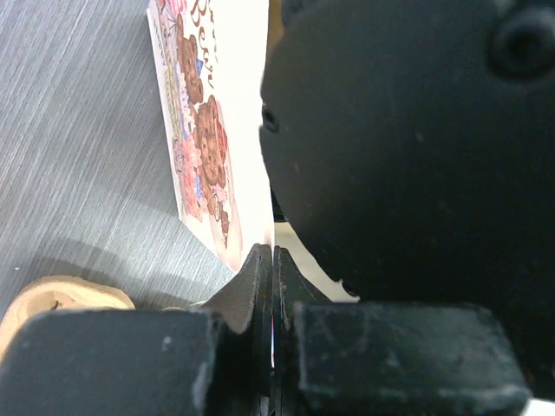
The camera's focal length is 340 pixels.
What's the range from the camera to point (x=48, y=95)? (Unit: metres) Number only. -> 0.312
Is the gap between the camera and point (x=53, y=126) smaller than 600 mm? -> yes
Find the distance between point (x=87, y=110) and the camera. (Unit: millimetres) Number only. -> 325
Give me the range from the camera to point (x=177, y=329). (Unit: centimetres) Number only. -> 3.3
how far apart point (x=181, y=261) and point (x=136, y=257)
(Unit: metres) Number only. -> 0.048
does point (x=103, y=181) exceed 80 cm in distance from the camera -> no
